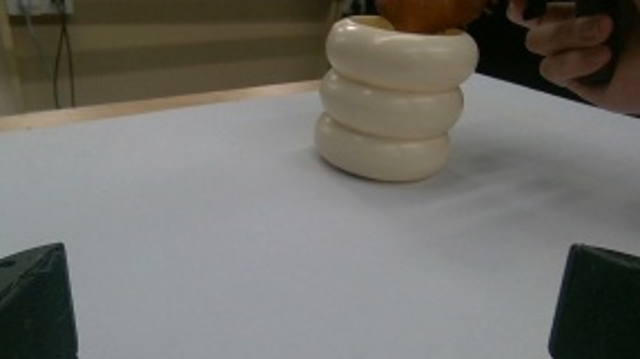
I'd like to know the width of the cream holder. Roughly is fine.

About 10 centimeters across.

